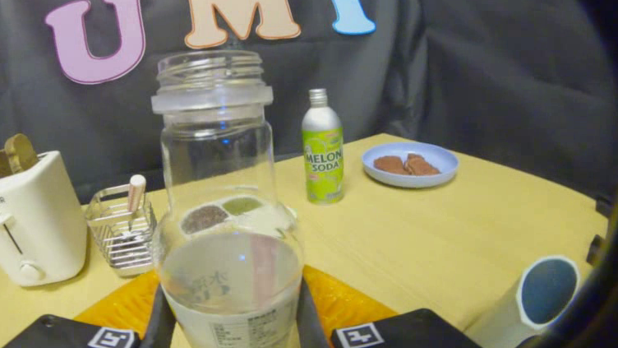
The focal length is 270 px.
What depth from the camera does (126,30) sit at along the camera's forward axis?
0.45 m

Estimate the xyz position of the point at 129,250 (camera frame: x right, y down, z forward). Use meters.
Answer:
(-0.202, 0.109, 0.252)

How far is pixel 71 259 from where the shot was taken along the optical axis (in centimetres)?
21.9

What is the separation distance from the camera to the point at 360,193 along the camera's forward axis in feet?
1.50

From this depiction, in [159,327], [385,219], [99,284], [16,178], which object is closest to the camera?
[159,327]

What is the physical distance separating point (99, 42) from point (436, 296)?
83.2cm

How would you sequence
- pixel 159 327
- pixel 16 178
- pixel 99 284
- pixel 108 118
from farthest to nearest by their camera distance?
pixel 108 118 → pixel 99 284 → pixel 16 178 → pixel 159 327

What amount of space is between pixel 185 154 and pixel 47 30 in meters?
0.76

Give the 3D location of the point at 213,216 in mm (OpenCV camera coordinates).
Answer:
(-33, 18, 89)

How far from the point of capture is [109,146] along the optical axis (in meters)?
0.52

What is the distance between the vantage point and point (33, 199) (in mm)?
166

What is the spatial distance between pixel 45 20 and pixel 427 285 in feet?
3.19

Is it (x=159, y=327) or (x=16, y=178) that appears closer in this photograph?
(x=159, y=327)

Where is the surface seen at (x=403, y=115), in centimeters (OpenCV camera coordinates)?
(35.1, -23.0, 91.7)

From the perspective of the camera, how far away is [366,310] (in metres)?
0.10

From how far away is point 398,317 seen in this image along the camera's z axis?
8.1 centimetres

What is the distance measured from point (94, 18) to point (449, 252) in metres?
0.88

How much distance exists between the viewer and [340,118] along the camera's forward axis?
31.76 inches

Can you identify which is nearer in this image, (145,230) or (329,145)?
(145,230)

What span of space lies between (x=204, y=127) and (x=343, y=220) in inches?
12.91

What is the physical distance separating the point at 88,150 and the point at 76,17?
16.36 inches

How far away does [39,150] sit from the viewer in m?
0.42

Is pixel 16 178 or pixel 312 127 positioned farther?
pixel 312 127
